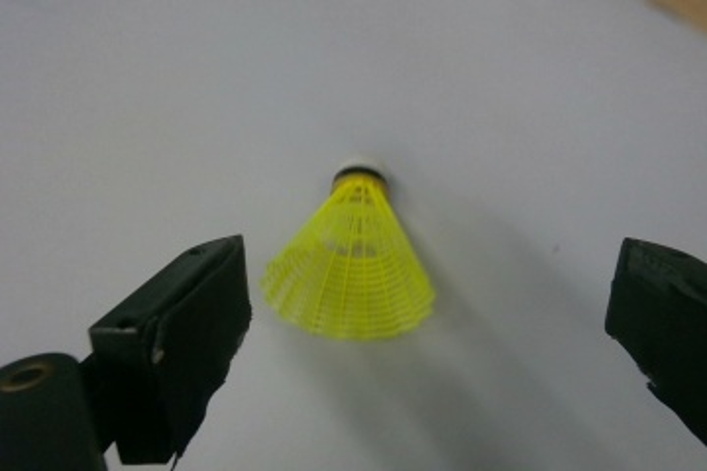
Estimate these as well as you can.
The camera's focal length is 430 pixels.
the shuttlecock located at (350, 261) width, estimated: 6.7 cm
